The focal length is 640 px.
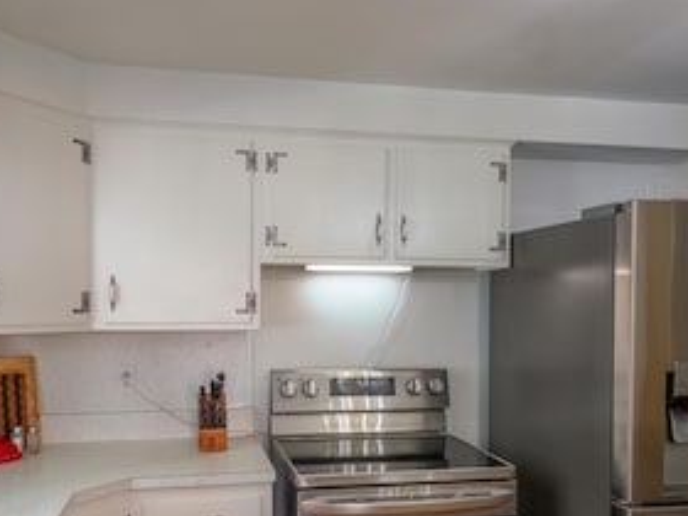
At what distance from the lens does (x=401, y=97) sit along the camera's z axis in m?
2.53

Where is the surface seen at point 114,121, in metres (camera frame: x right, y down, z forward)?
(-0.84, -0.48, 2.29)

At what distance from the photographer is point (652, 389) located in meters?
2.02

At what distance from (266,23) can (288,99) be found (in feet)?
1.48

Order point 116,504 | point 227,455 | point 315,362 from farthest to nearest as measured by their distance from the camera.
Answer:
point 315,362 > point 227,455 > point 116,504

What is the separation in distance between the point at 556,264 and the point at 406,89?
2.84ft

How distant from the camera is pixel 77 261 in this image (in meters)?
2.16

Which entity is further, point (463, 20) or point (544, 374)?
point (544, 374)

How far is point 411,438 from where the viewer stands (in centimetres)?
267

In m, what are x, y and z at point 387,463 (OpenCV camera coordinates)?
(0.15, 0.79, 2.36)

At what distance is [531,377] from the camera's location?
2.50 m

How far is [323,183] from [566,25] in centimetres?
95

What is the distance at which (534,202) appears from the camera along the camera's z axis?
3054mm

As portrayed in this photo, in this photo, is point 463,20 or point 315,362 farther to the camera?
point 315,362

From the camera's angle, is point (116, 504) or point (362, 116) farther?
point (362, 116)

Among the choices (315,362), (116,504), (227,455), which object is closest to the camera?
(116,504)

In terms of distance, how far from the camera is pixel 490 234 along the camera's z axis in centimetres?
261

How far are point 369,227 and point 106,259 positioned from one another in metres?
0.99

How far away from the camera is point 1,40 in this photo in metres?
1.98

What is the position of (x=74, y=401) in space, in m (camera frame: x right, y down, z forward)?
(-1.09, 0.58, 2.43)

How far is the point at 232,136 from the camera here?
2.40 meters

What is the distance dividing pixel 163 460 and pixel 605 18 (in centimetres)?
198

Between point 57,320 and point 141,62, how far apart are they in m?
0.95
